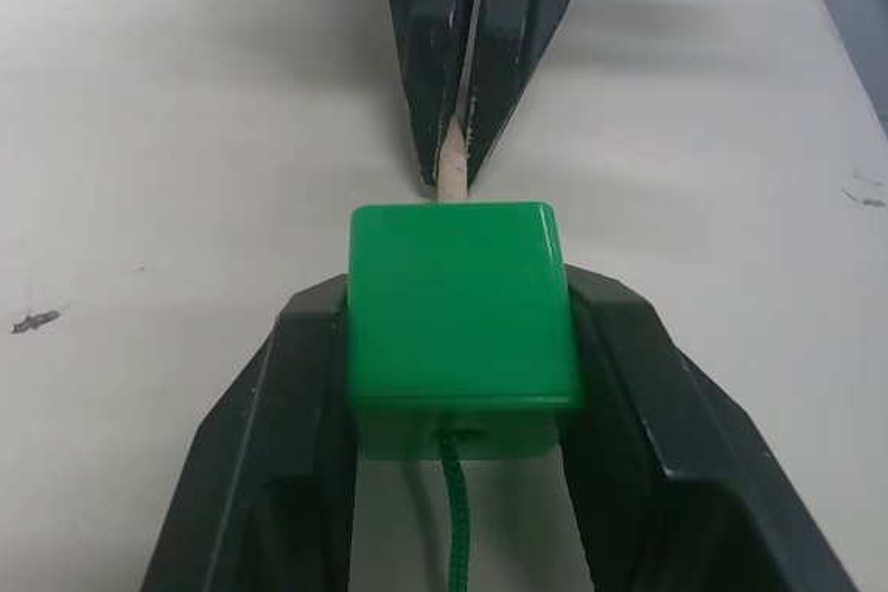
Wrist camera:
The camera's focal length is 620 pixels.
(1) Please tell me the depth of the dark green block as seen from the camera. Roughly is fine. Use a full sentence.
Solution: The distance between the camera and the dark green block comes out to 76 mm.
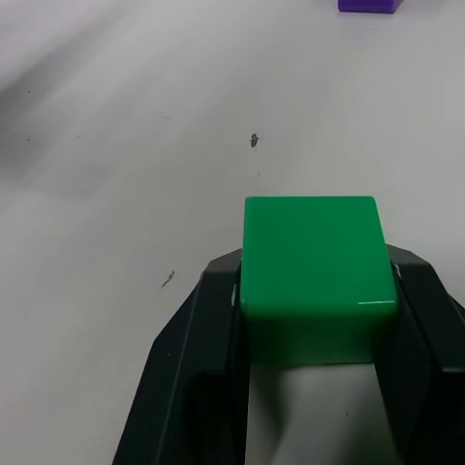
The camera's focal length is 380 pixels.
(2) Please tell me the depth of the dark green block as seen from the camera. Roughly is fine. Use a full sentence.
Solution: The distance between the camera and the dark green block comes out to 73 mm.
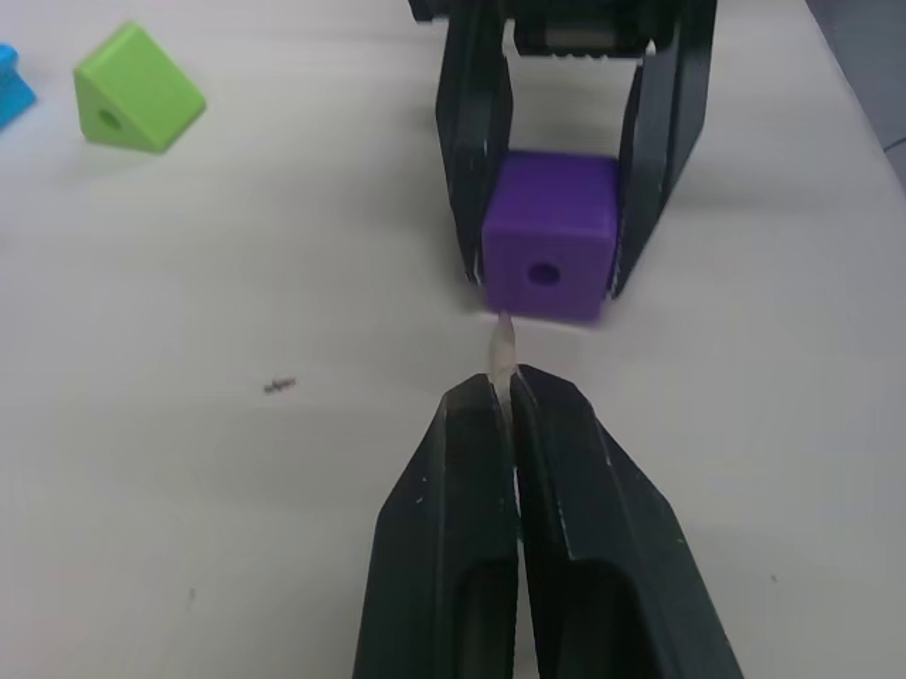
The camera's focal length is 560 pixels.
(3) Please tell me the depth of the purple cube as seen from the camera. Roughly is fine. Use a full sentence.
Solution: The distance between the camera and the purple cube comes out to 123 mm.
